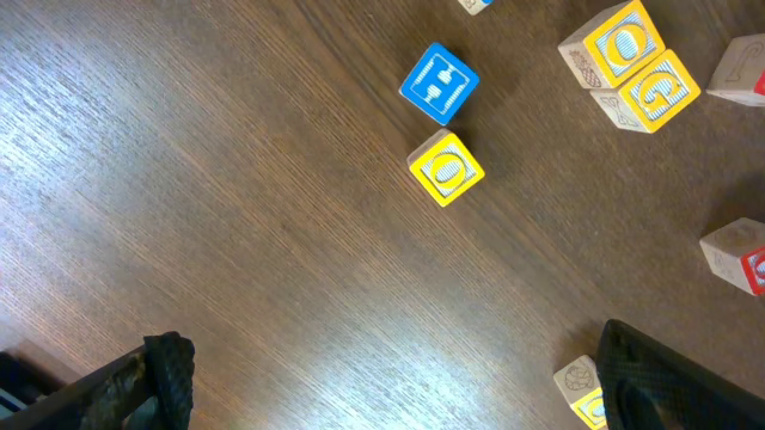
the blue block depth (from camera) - 19.5 cm.
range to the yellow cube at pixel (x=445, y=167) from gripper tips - 13.3 cm.
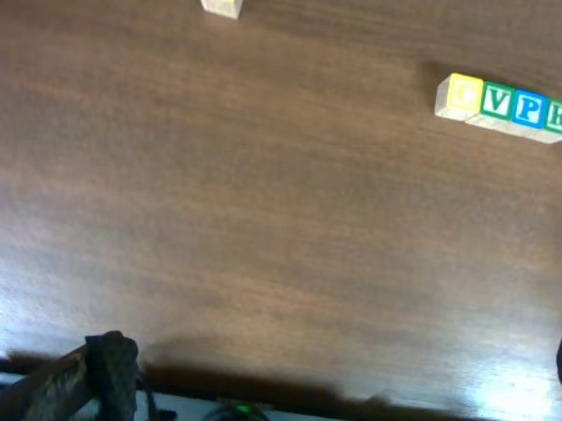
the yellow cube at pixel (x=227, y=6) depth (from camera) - 33.5 cm.
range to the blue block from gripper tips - 33.4 cm.
